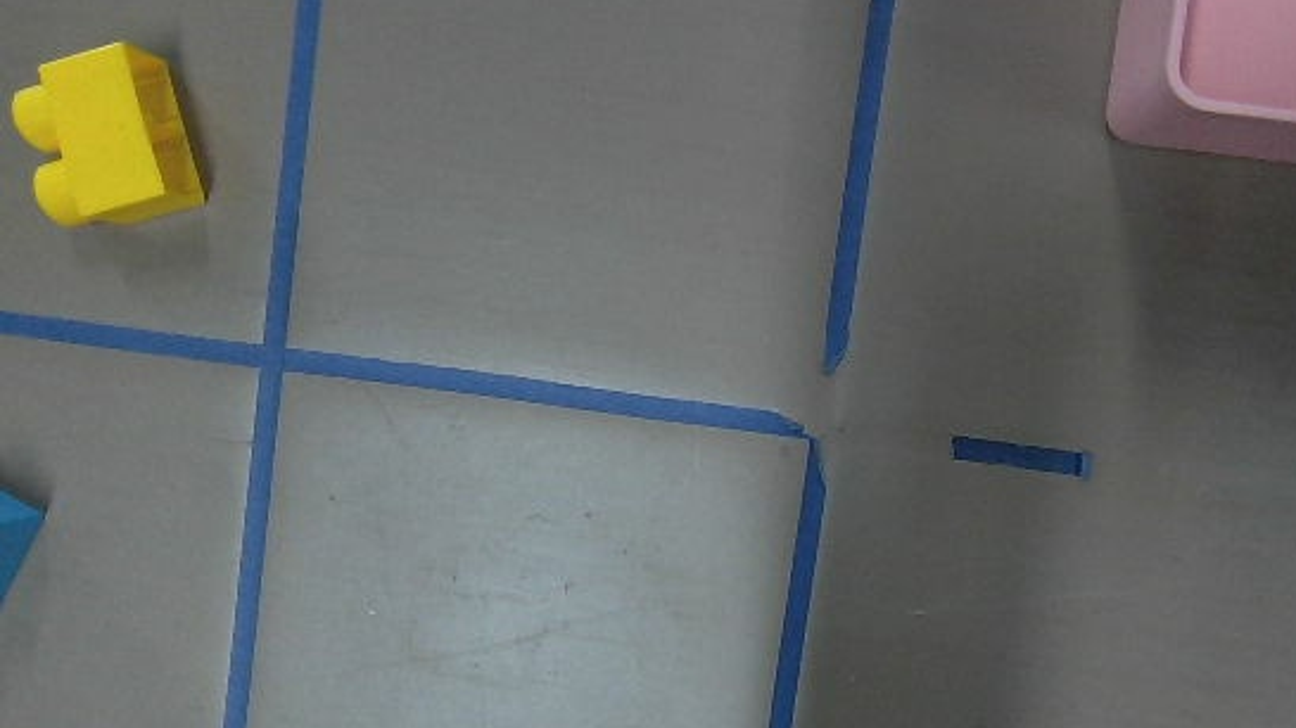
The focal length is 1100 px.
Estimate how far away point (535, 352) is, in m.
0.478
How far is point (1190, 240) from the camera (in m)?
0.470
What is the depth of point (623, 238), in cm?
47.4
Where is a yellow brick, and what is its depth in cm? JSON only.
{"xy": [108, 138], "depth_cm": 44.1}
